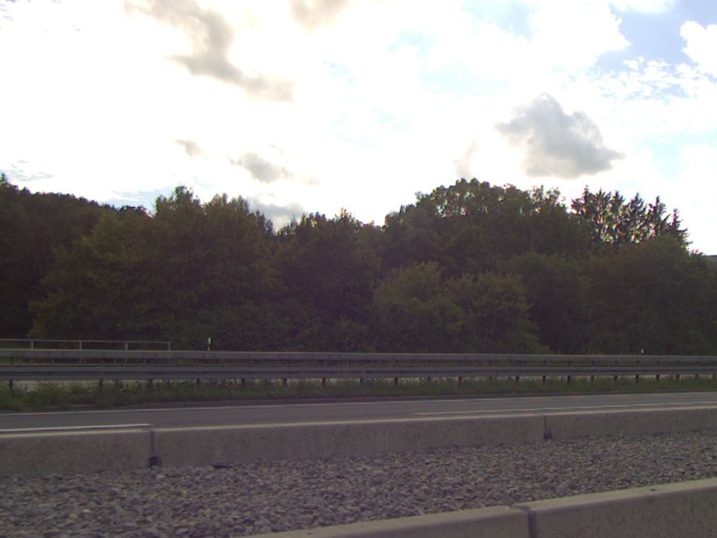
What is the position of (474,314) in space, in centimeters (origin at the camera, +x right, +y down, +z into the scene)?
(770, 291, 4930)

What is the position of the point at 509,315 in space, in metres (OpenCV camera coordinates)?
(10.20, 3.04, 50.39)

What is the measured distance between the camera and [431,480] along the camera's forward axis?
14.4 ft

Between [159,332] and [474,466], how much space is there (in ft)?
121

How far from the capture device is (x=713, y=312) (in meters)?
62.7

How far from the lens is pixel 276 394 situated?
20467mm

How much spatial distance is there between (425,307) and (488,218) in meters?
31.8

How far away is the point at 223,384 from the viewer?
66.7 ft

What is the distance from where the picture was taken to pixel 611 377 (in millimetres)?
28622

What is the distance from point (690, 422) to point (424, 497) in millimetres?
4693

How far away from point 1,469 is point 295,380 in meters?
17.3

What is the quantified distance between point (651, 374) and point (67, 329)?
28.8 m

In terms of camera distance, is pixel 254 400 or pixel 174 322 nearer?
pixel 254 400

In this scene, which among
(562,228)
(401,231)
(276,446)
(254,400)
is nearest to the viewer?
(276,446)

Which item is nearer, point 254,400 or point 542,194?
point 254,400

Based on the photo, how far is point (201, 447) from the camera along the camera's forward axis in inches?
191

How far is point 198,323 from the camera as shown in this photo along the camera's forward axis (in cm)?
3861

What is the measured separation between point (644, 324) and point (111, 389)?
46883 millimetres

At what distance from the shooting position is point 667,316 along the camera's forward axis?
5859cm

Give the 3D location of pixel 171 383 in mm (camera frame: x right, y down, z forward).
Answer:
(-4971, 2912, 19467)

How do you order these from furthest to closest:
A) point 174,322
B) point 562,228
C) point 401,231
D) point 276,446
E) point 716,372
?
point 562,228, point 401,231, point 174,322, point 716,372, point 276,446

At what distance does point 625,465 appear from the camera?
521 cm

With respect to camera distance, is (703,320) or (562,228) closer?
(703,320)
